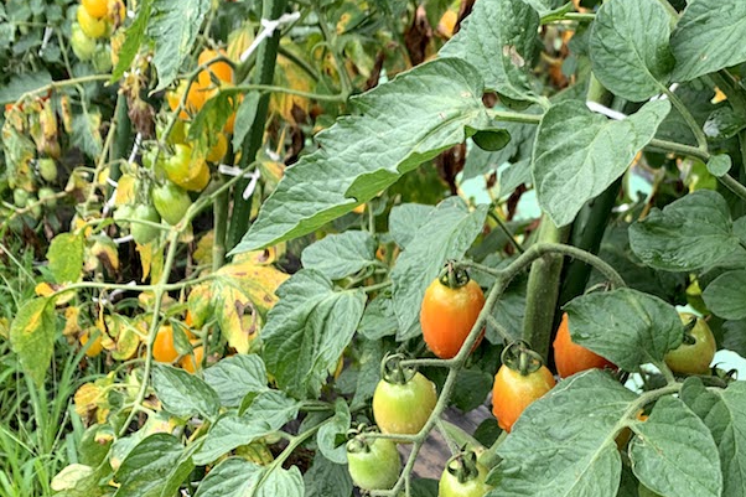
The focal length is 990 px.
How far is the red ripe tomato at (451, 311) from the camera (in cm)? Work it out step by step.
Opposite edges: (470, 277), (428, 349)
Real size ≈ 5.7 cm
Size in the image = √((470 − 428)² + (349 − 277)²) = 83 px
Distance = focal length × real size / size in the image = 990 × 5.7 / 83 = 68.0 cm
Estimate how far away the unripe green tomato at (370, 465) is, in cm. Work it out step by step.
Opposite edges: (371, 430), (371, 492)
Real size ≈ 4.2 cm
Size in the image = 492 − 430 = 62 px
Distance = focal length × real size / size in the image = 990 × 4.2 / 62 = 67.1 cm
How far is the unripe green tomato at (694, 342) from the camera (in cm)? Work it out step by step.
Opposite edges: (699, 315), (678, 376)
Real size ≈ 4.2 cm
Size in the image = √((699 − 678)² + (376 − 315)²) = 65 px
Distance = focal length × real size / size in the image = 990 × 4.2 / 65 = 64.0 cm
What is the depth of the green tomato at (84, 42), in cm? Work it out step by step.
Opposite edges: (71, 25), (96, 51)
Real size ≈ 6.2 cm
Size in the image = √((96 − 71)² + (51 − 25)²) = 36 px
Distance = focal length × real size / size in the image = 990 × 6.2 / 36 = 170.5 cm
